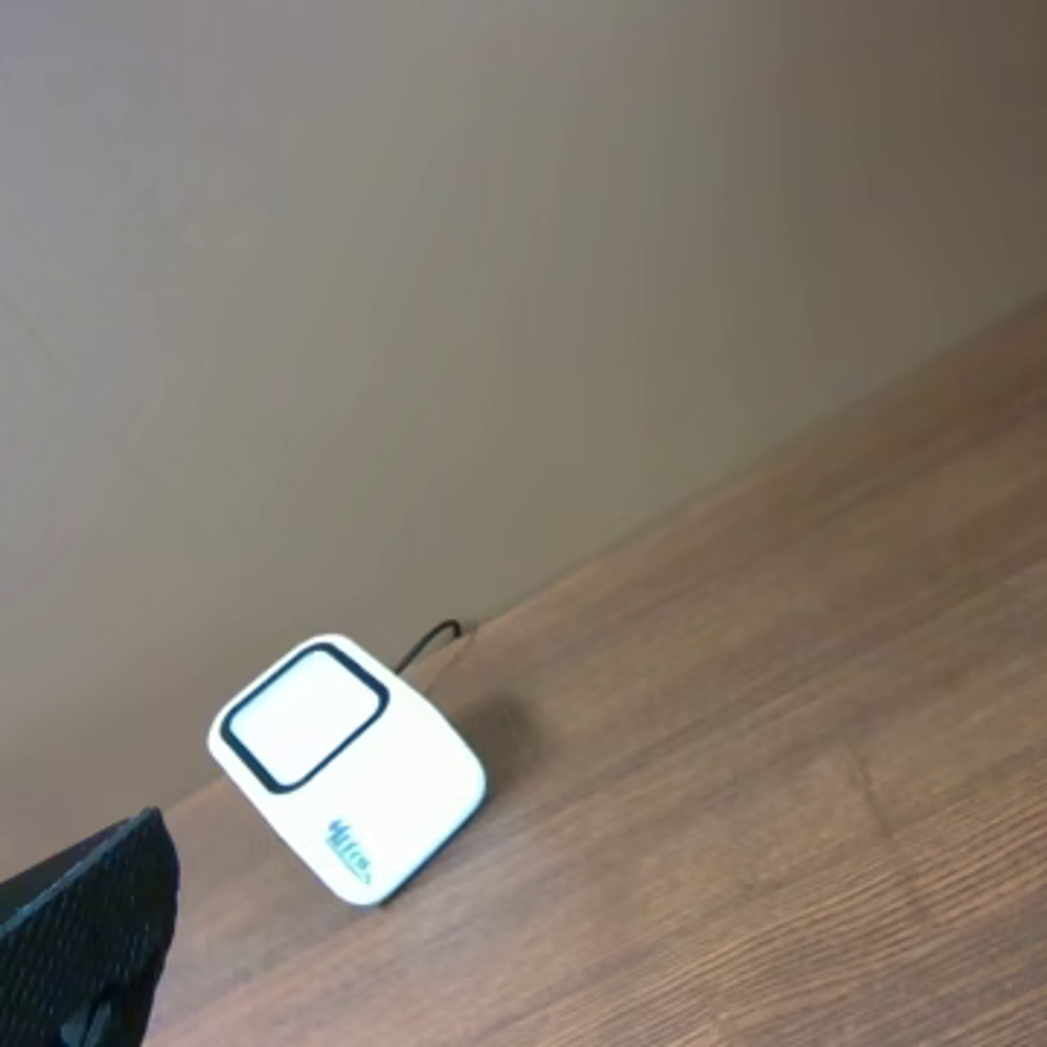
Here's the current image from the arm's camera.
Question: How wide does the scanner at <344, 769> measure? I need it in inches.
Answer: 3.4 in

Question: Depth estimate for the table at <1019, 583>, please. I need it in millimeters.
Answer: 397 mm

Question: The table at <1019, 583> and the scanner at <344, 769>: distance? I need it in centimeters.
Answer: 31.3 cm

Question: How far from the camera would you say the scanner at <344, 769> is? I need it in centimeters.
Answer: 43.8 cm

